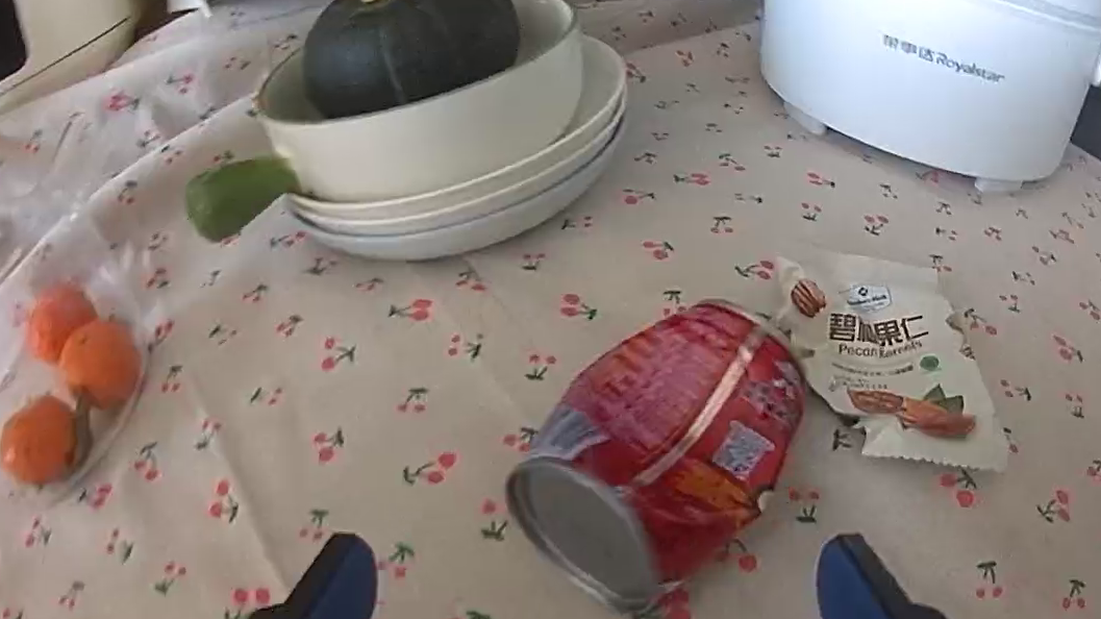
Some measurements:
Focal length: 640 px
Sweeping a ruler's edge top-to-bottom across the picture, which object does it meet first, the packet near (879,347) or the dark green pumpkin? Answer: the dark green pumpkin
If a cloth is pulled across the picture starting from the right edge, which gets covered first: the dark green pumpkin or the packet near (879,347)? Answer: the packet
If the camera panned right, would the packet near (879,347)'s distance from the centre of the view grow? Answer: no
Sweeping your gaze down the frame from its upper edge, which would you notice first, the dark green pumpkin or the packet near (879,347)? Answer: the dark green pumpkin
